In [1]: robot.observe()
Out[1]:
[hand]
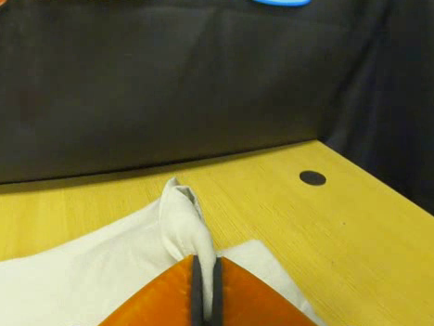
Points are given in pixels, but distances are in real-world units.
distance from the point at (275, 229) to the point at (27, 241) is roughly 358 millimeters
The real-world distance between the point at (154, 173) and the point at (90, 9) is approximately 329 millimeters.
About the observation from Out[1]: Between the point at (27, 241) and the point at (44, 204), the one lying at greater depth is the point at (44, 204).
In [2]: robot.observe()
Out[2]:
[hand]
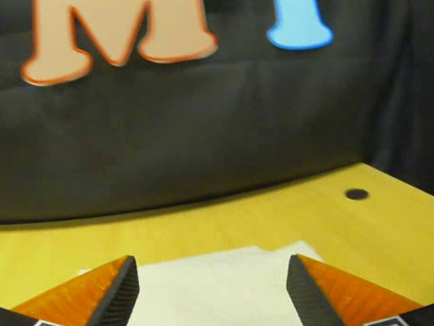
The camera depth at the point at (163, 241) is 510 millimeters.
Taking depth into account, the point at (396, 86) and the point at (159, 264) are 744 millimeters apart.
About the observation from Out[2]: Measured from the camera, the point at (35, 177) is 502 millimeters away.
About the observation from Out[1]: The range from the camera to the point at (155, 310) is 95 millimeters.
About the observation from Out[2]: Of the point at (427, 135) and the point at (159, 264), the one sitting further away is the point at (427, 135).
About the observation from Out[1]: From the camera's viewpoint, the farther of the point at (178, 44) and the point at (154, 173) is the point at (154, 173).
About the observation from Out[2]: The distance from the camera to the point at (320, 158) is 674 millimeters.
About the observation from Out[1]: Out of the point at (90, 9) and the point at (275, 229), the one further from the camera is the point at (275, 229).
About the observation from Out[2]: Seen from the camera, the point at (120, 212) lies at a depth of 609 millimeters.
